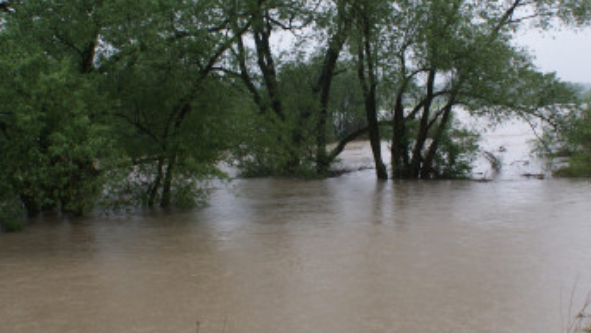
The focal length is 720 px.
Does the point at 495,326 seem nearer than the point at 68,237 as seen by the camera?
Yes

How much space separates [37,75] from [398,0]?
1203 centimetres

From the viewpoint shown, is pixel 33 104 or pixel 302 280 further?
pixel 33 104

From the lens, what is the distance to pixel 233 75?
19.5m

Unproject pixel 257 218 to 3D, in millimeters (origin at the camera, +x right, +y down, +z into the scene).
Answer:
(-906, 1239, 17401)

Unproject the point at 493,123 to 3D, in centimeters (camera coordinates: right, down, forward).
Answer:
(664, -145, 2384)

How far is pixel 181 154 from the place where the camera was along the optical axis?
1730cm

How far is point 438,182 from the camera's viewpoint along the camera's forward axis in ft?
81.2

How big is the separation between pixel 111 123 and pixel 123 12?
273cm

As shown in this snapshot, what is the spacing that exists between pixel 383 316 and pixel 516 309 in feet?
5.12

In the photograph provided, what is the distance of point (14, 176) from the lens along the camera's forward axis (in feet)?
48.7

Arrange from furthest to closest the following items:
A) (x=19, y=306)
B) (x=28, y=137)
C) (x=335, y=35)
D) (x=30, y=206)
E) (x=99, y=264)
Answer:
(x=335, y=35), (x=30, y=206), (x=28, y=137), (x=99, y=264), (x=19, y=306)

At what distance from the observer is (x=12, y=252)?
13.5 metres

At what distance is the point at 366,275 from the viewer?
10.6 metres

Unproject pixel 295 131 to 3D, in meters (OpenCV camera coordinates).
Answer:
(0.01, -1.27, 26.31)

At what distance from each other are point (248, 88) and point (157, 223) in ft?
32.9

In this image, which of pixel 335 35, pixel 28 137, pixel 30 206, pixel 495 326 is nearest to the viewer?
pixel 495 326

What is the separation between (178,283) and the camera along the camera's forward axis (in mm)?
10449

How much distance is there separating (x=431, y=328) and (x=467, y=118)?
60.2 feet

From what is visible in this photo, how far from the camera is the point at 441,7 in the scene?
2164cm

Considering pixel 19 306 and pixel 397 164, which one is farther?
pixel 397 164

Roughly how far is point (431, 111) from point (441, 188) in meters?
4.57

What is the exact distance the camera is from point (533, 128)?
78.5 feet
